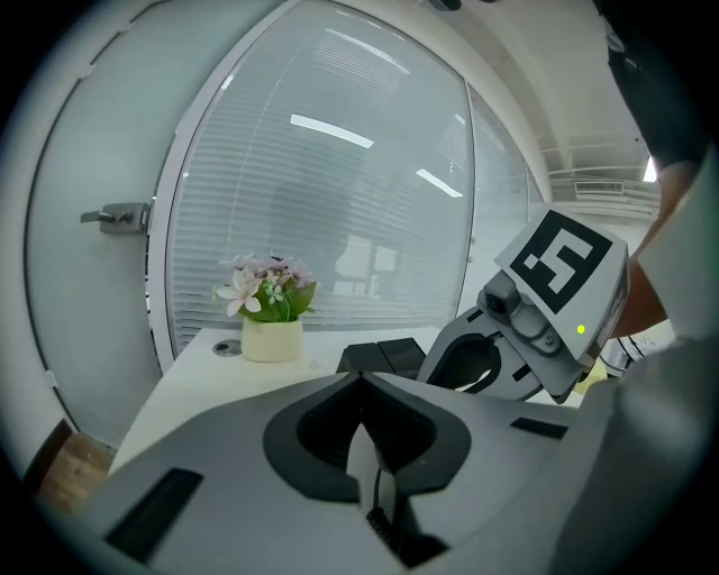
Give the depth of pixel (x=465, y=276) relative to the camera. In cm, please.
71.5 cm.
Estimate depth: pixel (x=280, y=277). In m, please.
0.301 m.
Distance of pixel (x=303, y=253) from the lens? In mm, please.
429 mm.
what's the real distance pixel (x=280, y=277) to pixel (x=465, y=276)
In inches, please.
30.1 in.
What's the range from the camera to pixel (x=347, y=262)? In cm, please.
48.4 cm.
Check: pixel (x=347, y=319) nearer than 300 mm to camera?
Nope.
